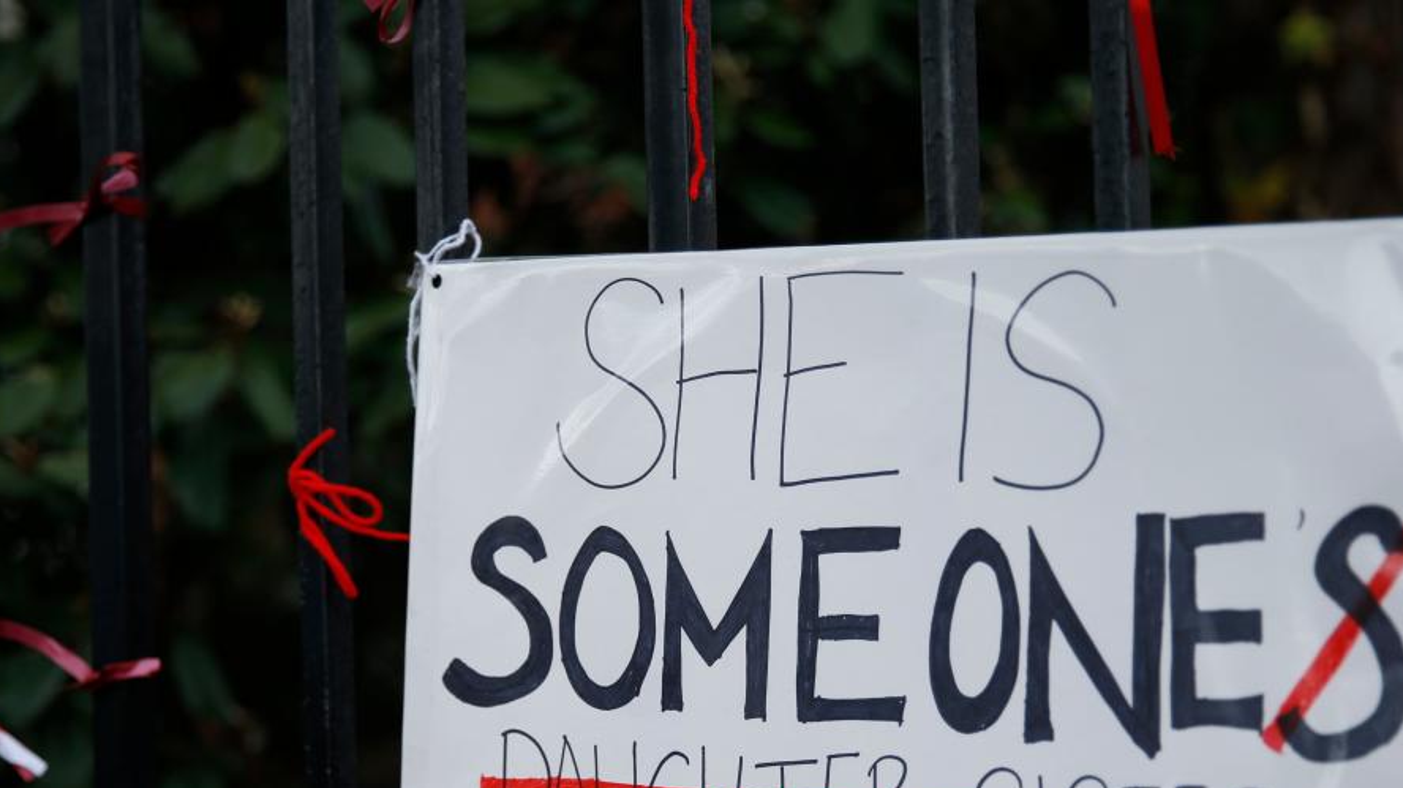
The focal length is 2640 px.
What's the camera depth reading for the white placard? Answer in cm. A rough figure will do. Reply in plain English.
Answer:
I'd say 93 centimetres.
How distant is the white string tie seen at <414, 305> from the white placard seen at <964, 668>? Answer in cm. A rough figure will do. Reply in plain English.
Answer:
Around 27 centimetres, point to point.
Tell me the distance from the viewpoint to pixel <1124, 294>. Answer in cm. A rough figure will do. Reply in plain English.
Answer:
Looks like 91 centimetres.
Estimate how far pixel <1350, 682> lies from pixel <259, 303> in the physical scene. Answer in cm. A rough figure will do. Reply in plain English.
Answer:
Looks like 74 centimetres.
Estimate the real-world distance between pixel <1124, 294> and pixel <907, 340>. Answer in cm. A rough figure will do. Reply in plain English.
Answer:
My estimate is 8 centimetres.
Which is nearer to us in this shot, the white string tie seen at <414, 305> or pixel <1350, 682>? Reply in plain English.
Answer:
It's pixel <1350, 682>.
